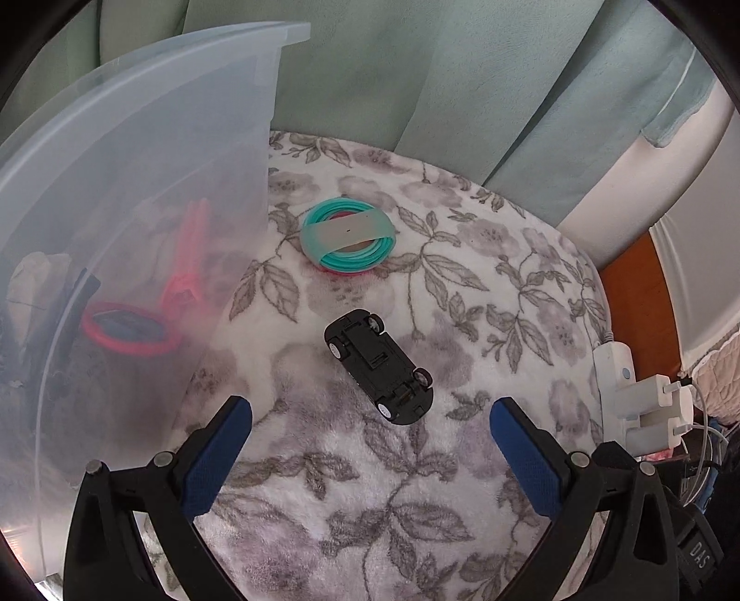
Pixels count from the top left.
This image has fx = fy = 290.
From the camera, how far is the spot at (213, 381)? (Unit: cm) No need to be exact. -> 15 centimetres
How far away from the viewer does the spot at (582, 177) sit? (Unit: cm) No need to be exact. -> 23 centimetres
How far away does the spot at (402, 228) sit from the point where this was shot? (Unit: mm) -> 242 millimetres
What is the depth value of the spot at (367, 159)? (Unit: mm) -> 277 millimetres
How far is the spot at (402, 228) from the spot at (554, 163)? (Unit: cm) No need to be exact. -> 20 centimetres
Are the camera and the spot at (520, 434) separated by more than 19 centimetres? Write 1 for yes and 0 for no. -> 0
